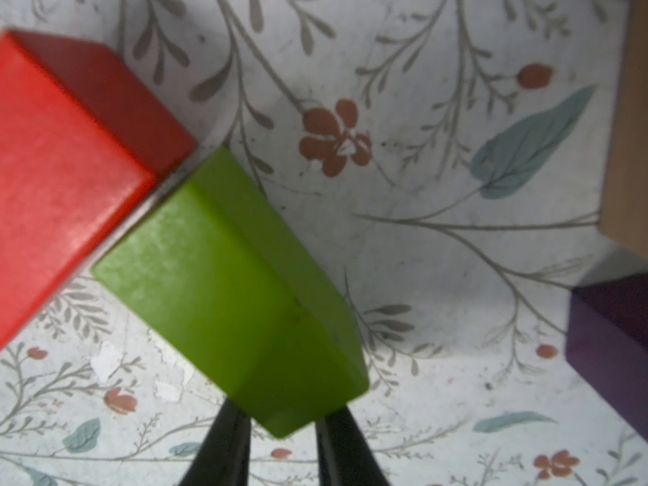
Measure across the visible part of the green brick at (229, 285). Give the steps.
True size ~ 5.8 cm
Edge pixels: (156, 208), (343, 406)
Size in pixels = sqrt((343 - 156)**2 + (406 - 208)**2) = 272 px
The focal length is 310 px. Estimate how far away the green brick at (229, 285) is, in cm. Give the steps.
Depth = focal length * true size / size in pixels = 310 * 5.8 / 272 = 6.6 cm
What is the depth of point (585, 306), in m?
0.094
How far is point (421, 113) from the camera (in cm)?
7.8
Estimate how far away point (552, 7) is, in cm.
7.0
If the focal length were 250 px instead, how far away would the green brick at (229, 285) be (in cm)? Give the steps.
Depth = focal length * true size / size in pixels = 250 * 5.8 / 272 = 5.3 cm
